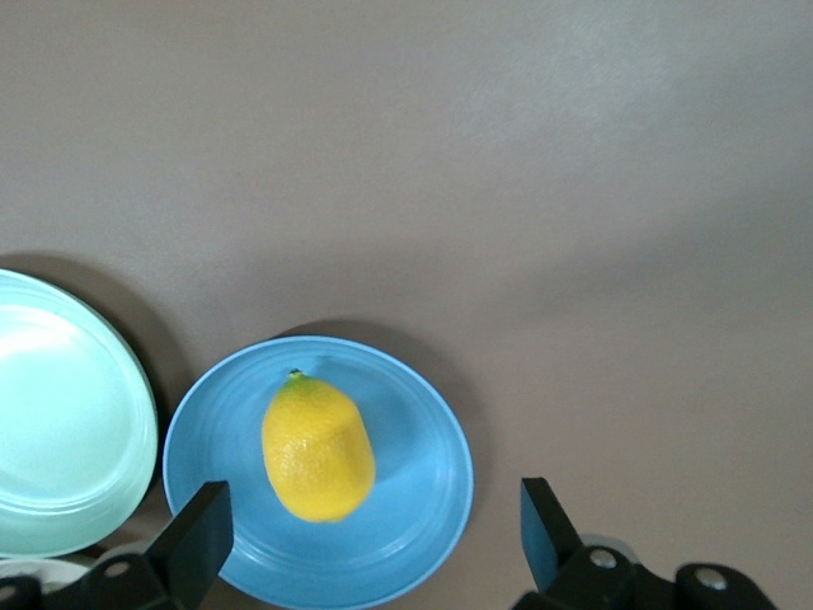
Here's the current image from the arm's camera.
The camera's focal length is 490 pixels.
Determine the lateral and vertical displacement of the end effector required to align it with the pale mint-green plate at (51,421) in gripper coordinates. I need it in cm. 22.5 centimetres left and 3.4 centimetres down
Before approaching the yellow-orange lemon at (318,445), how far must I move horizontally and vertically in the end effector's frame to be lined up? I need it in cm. 3.9 centimetres left and 2.9 centimetres down
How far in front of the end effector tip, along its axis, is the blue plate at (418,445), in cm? Approximately 15.3 centimetres
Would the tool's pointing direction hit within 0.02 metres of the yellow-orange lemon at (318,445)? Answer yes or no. No
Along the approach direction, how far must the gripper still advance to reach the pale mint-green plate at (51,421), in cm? Approximately 15.8 centimetres
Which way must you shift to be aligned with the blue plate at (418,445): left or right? Right
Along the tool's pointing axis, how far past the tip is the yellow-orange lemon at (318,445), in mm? Approximately 106 millimetres
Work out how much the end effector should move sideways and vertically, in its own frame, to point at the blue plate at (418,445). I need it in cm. 1.8 centimetres right and 4.9 centimetres down
